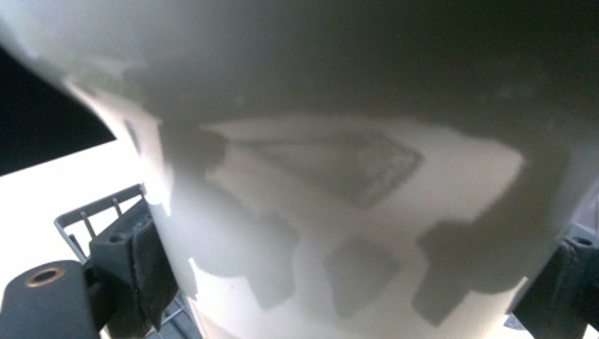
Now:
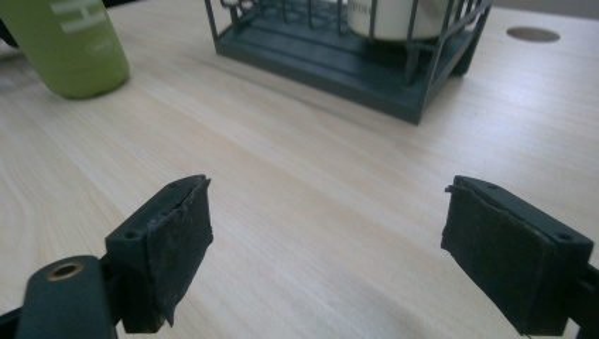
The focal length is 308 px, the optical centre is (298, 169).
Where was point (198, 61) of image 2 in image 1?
out of view
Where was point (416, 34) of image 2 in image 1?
out of view
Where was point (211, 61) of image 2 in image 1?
out of view
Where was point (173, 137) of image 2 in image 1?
out of view
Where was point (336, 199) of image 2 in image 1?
out of view
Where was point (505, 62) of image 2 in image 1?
out of view
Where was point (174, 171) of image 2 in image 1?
out of view
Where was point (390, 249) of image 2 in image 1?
out of view
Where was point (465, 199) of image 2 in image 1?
on the gripper
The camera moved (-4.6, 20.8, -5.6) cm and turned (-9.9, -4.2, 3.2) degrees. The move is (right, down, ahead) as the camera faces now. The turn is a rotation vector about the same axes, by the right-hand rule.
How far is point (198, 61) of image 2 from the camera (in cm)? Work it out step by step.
Match in image 1: out of view, so can't triangulate
Depth ≈ 31.6 cm
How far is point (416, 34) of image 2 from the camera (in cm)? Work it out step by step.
Match in image 1: out of view, so can't triangulate
Depth ≈ 19.9 cm
